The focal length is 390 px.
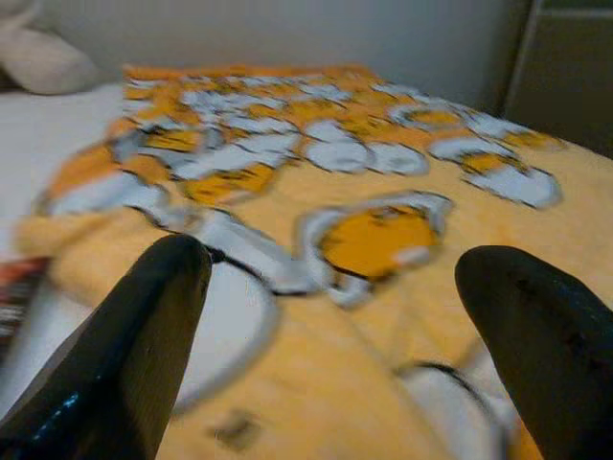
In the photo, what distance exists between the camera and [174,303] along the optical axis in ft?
0.256

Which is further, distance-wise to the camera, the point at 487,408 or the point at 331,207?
the point at 331,207

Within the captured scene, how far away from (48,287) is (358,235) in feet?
0.946

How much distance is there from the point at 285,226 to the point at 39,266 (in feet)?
0.757

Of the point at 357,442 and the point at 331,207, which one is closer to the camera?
the point at 357,442

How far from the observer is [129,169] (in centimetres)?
54.1

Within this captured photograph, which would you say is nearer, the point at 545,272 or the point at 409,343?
the point at 545,272

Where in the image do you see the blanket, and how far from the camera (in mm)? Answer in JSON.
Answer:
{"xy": [364, 220], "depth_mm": 429}

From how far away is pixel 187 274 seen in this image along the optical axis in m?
0.087

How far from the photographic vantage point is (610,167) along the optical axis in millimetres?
582

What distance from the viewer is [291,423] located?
223mm

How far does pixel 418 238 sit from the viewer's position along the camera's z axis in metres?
0.401

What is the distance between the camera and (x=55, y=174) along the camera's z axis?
58.1 centimetres

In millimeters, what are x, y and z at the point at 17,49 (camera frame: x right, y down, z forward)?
(-678, -423, 927)

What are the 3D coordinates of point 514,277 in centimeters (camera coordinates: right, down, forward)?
(4.3, 1.0, 8.0)

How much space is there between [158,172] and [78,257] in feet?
0.740

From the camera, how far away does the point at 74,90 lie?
0.988m

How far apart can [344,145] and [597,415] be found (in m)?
0.614
